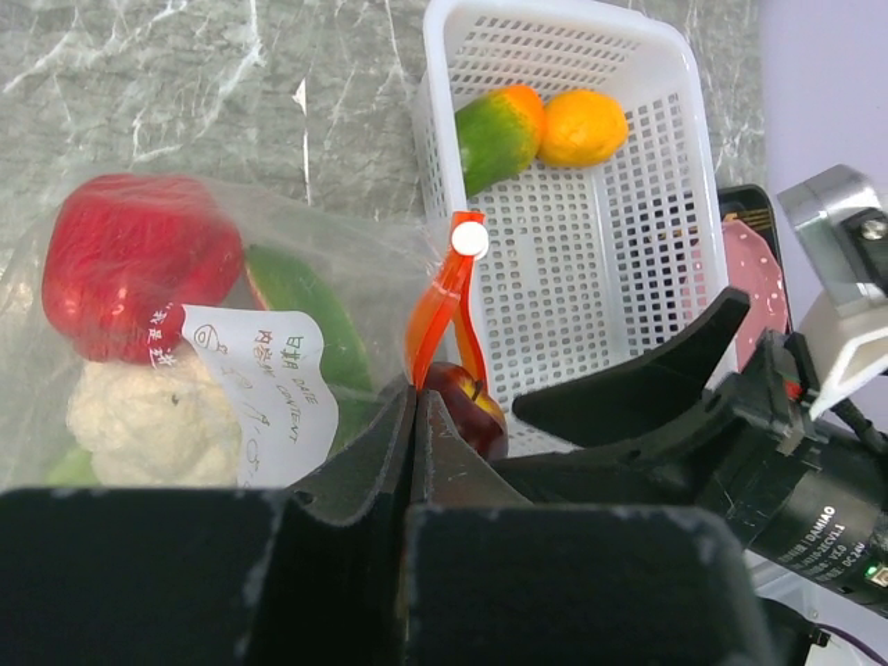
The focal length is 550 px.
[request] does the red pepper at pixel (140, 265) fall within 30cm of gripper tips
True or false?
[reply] True.
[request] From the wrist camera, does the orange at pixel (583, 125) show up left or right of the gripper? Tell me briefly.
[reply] From what I can see, right.
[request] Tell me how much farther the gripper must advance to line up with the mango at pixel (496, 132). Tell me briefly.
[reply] 29.0cm along the approach axis.
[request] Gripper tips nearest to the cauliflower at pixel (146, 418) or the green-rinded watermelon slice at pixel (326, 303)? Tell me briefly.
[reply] The green-rinded watermelon slice is nearer.
